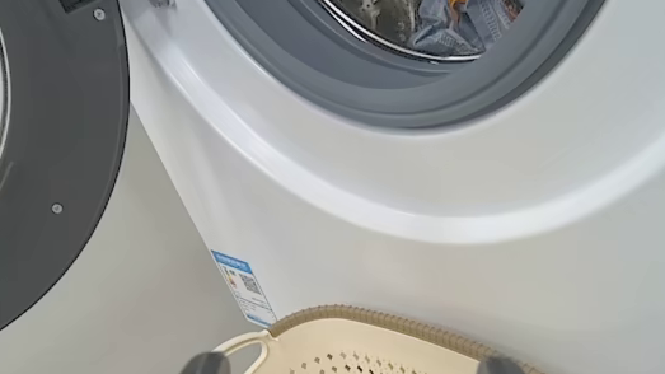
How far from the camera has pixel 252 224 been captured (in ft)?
1.815

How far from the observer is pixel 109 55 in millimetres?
467

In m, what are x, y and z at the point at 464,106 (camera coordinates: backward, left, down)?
(-0.343, -0.072, -0.042)

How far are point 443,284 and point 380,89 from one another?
136mm

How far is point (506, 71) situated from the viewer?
0.316 m

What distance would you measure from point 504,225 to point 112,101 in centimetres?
30.1

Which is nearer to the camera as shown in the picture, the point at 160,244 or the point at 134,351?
the point at 134,351

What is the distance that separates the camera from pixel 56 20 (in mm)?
440

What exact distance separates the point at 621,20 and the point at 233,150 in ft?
1.010

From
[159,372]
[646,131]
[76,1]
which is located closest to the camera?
[646,131]

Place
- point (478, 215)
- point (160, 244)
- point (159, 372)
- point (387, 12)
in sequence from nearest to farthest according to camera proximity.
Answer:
point (478, 215) < point (387, 12) < point (159, 372) < point (160, 244)

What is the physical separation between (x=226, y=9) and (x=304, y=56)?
0.068 m

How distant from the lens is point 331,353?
513 millimetres

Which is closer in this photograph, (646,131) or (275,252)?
(646,131)

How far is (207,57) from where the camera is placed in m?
0.483

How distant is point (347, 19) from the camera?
0.456 m

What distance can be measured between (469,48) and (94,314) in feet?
2.017

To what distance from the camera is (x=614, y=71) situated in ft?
0.922

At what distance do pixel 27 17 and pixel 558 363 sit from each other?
16.31 inches

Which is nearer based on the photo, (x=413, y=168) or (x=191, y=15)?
(x=413, y=168)

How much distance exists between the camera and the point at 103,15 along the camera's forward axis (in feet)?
1.502

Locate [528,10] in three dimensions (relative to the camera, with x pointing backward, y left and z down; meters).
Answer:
(-0.292, -0.089, -0.078)

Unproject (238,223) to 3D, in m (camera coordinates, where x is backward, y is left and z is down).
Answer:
(-0.568, 0.085, 0.034)
